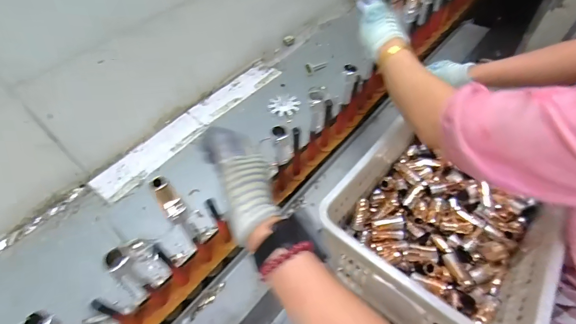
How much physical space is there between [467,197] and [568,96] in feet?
1.332

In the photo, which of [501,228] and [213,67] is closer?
[501,228]

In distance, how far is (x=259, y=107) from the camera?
0.869m

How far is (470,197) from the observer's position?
722mm

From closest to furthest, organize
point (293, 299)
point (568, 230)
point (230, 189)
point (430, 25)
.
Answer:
point (293, 299)
point (230, 189)
point (568, 230)
point (430, 25)

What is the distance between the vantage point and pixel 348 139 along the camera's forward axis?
31.41 inches

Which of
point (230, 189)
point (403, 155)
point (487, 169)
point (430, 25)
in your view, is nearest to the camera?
point (230, 189)

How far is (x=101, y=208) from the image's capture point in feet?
2.308

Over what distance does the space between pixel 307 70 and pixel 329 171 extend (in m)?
0.358

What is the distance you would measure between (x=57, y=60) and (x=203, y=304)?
55.8 cm

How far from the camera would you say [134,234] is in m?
0.665

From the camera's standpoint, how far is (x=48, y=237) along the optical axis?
0.671 meters

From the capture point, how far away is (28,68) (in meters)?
0.589

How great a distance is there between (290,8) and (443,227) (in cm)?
79.5

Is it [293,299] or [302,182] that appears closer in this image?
[293,299]

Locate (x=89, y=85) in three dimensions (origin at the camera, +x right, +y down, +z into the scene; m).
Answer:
(-0.433, -0.166, 0.697)

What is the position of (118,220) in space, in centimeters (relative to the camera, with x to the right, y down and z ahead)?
(-35.0, 12.1, 65.7)

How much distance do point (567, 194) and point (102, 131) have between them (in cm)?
85.3

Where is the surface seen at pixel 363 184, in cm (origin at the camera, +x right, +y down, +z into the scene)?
(15.5, 4.6, 65.8)

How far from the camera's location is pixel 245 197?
0.367m

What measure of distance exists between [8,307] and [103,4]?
2.046 feet

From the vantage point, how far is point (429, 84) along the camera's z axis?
1.539 ft

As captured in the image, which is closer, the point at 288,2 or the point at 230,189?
the point at 230,189
